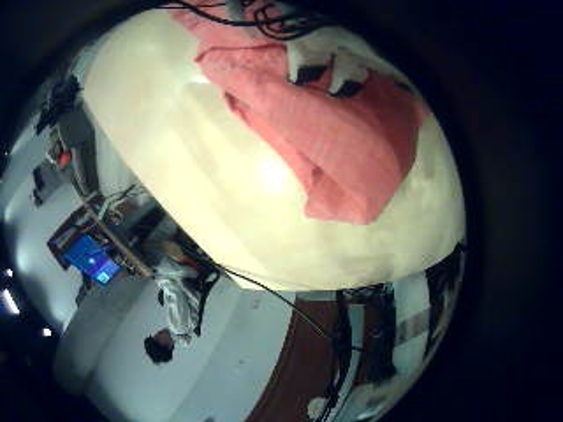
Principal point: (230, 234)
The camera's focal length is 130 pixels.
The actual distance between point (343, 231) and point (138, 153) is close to 0.322 m.
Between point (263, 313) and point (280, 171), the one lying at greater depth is point (263, 313).
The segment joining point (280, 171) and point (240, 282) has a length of 0.294 m.
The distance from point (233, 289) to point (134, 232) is 1.673 m.
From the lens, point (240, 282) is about 0.339 m away.
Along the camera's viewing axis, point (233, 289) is 2.059 m out.
